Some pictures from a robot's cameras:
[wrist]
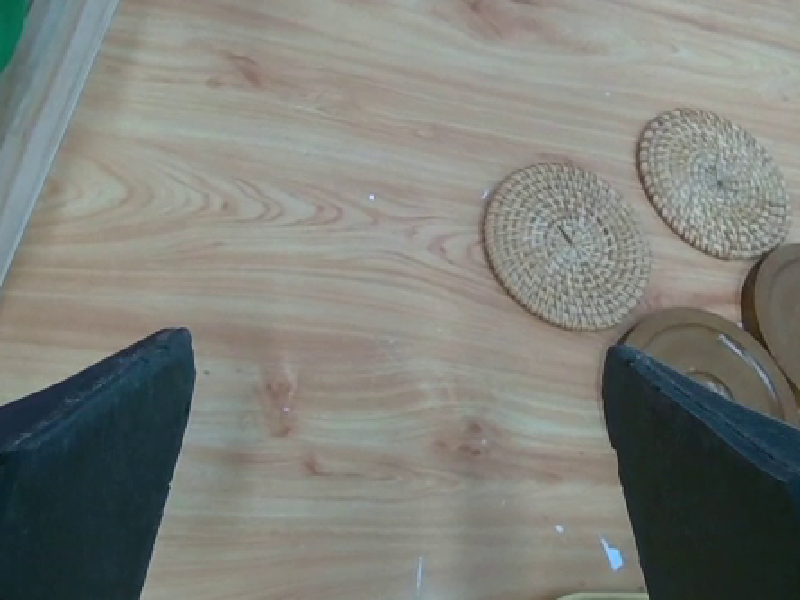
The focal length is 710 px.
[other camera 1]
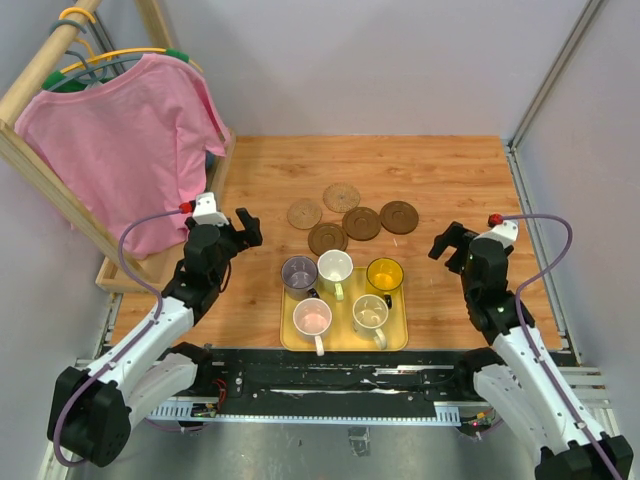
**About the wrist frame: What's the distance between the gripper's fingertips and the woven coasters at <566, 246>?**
The gap is 0.251m.

